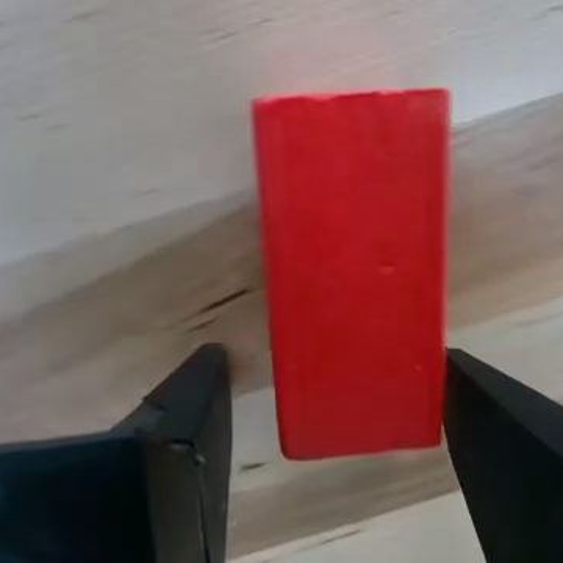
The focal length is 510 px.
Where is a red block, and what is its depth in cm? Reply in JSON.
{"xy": [351, 147], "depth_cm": 7.7}
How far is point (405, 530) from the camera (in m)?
0.133
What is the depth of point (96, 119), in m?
0.096
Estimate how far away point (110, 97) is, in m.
0.095
